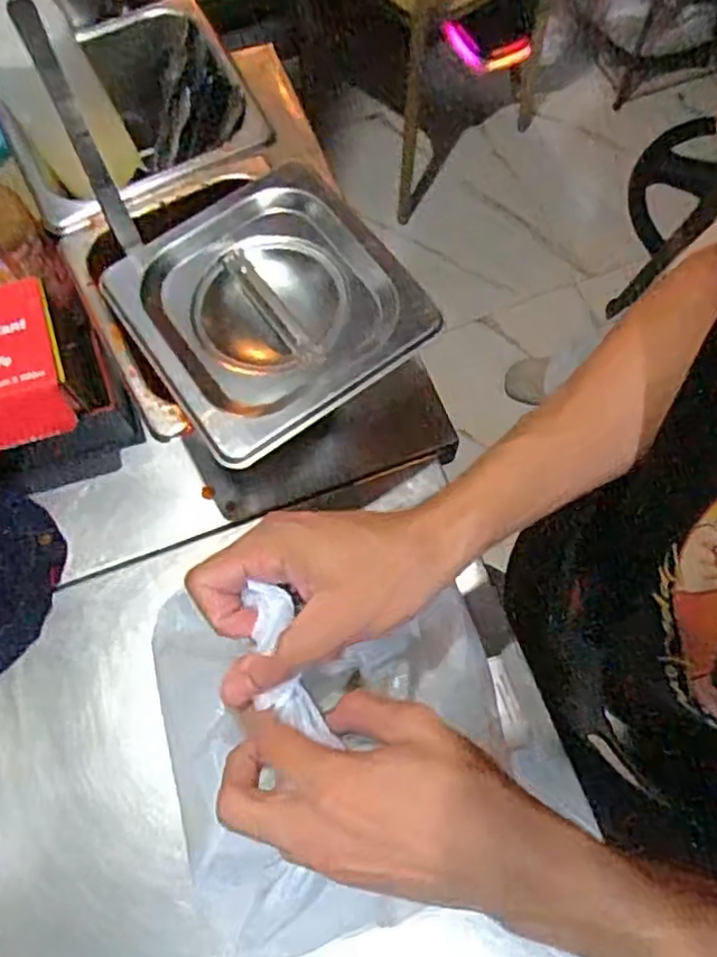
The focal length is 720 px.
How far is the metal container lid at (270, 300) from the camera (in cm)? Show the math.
Edges: (162, 383), (375, 235)
Physical size ≈ 16.6 cm
Size in the image = √((375 - 162)² + (383 - 235)²) = 259 px
Depth = focal length · physical size / size in the image = 720 · 16.6 / 259 = 46.1 cm
